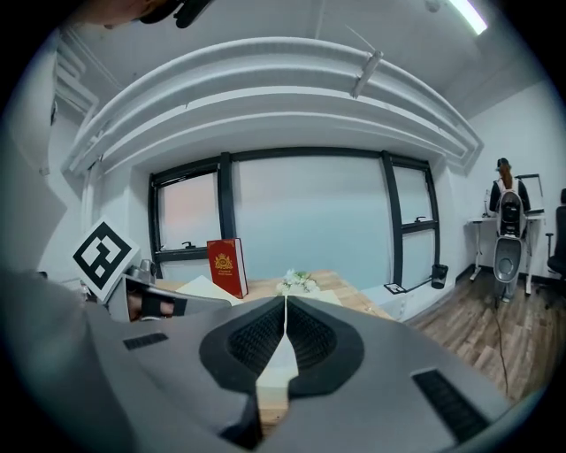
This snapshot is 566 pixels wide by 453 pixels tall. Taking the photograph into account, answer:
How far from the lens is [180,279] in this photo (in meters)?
1.125

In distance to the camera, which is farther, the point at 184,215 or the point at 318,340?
the point at 184,215

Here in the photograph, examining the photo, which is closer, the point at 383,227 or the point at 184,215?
the point at 184,215

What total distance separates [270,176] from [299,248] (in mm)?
705

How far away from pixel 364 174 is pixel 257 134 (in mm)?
1102

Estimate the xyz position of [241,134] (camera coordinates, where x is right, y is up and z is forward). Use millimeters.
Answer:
(-334, 730, 872)

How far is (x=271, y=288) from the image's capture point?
0.634 m

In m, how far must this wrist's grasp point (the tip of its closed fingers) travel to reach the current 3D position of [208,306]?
0.092

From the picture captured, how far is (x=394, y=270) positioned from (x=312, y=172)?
53.05 inches

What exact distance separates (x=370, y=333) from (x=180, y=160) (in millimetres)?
1562

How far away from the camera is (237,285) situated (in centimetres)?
54.4

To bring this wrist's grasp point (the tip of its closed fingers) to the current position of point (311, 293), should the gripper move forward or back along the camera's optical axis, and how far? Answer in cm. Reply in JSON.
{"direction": "forward", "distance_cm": 32.5}

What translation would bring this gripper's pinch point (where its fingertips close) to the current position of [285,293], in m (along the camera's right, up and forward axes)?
(0.006, -0.205, 0.410)

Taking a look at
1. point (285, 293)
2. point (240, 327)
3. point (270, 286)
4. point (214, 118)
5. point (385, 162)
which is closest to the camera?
point (240, 327)

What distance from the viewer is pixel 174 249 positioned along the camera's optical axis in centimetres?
110.4

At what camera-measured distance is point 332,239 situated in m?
1.195

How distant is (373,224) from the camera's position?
1.218 meters

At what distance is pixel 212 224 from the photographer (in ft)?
3.715

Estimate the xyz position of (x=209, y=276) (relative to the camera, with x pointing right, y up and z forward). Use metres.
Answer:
(-0.729, -0.443, 1.140)

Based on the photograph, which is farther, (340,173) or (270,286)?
(340,173)

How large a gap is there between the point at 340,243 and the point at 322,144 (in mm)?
955

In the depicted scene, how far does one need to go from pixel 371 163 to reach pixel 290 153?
0.900 metres

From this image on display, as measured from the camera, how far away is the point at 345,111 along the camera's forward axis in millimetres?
875

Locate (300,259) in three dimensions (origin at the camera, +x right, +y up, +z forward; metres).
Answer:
(0.132, -0.266, 1.183)

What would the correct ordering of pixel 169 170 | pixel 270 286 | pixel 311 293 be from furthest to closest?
pixel 169 170
pixel 270 286
pixel 311 293

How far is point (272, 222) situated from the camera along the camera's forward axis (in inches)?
46.19

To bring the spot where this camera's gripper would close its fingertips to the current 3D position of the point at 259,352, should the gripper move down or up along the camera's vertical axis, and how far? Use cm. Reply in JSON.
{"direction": "down", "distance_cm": 3.1}
